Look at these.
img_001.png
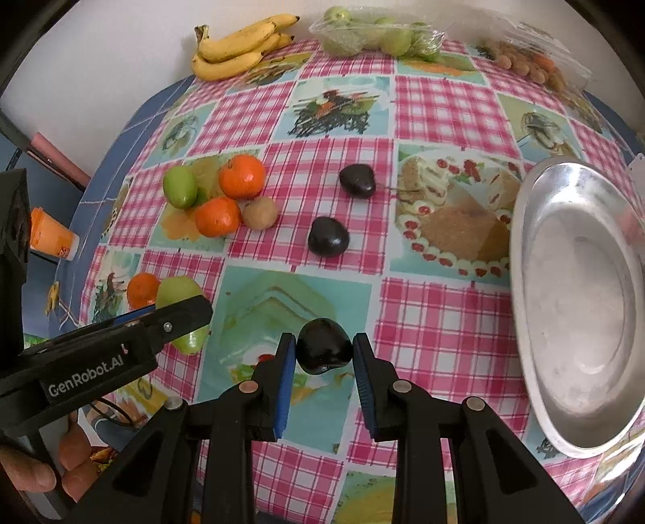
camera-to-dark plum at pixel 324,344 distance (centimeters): 11.2
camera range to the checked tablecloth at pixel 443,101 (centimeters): 18.4
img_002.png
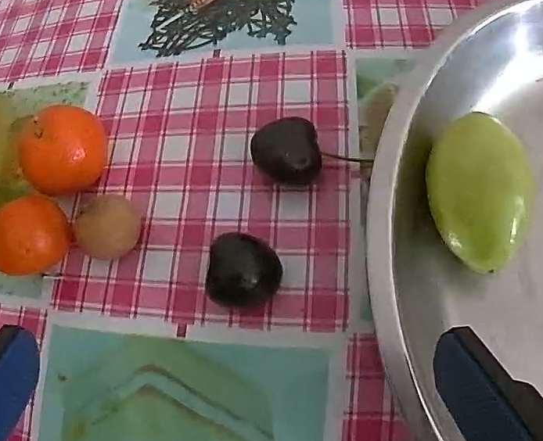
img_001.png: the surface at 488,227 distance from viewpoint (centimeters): 14.5
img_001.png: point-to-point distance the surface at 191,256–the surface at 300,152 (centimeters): 13.7
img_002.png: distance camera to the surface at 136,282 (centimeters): 18.4
